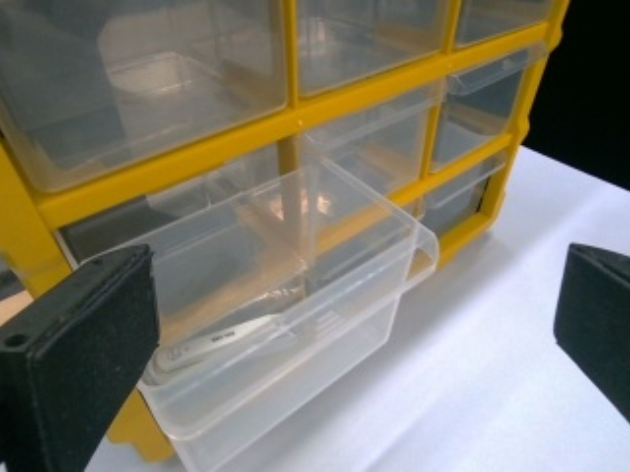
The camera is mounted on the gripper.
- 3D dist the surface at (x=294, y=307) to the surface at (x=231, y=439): 7.7 cm
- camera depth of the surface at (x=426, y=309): 38.6 cm
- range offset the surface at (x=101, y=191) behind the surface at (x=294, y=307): 2.5 cm
